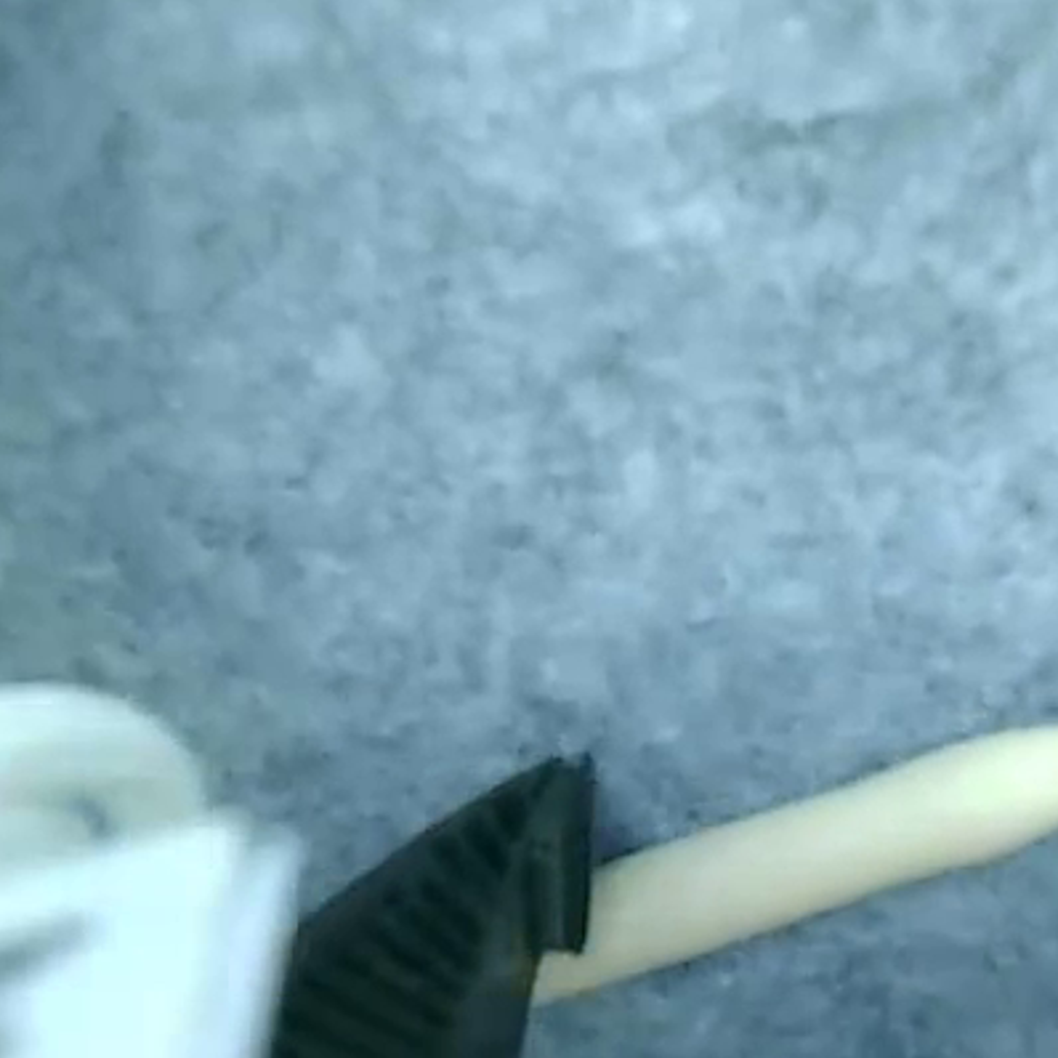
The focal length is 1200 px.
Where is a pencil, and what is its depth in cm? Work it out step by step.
Position in the image: (851, 841)
Edge pixels: (821, 793), (856, 899)
Span in the image = √((856 - 821)² + (899 - 793)²) = 112 px
Actual span ≈ 1.0 cm
Distance = focal length · actual span / span in the image = 1200 · 1.0 / 112 = 10.7 cm
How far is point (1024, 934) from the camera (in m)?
0.117
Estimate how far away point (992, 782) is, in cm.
10.8
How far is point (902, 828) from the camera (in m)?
0.110
